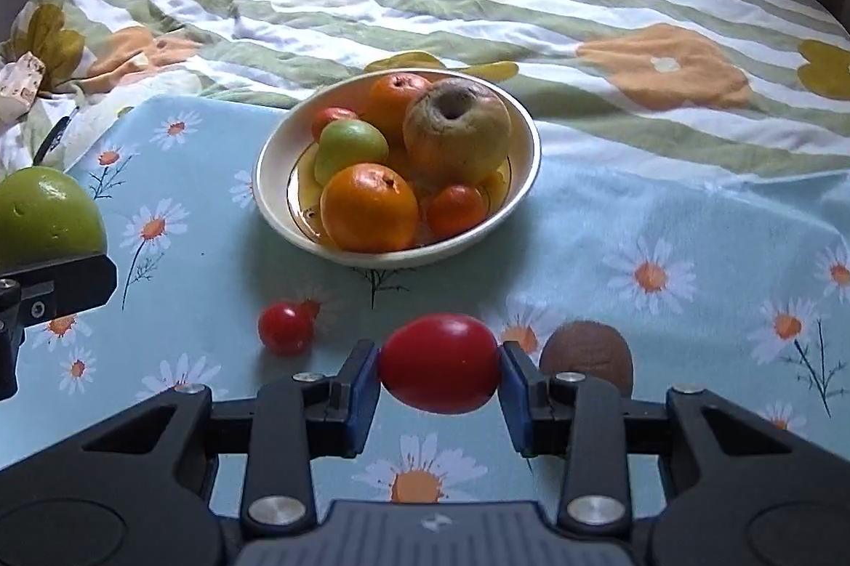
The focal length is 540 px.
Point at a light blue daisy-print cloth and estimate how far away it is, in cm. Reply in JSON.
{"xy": [752, 291], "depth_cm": 30.5}
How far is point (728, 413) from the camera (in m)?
0.078
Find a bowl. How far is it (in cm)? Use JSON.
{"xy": [288, 140], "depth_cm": 40.3}
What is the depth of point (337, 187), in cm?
31.3
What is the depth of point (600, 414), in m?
0.082
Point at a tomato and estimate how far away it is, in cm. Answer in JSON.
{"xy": [437, 363], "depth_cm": 12.9}
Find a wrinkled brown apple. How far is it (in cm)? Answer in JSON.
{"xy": [457, 127], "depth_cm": 33.2}
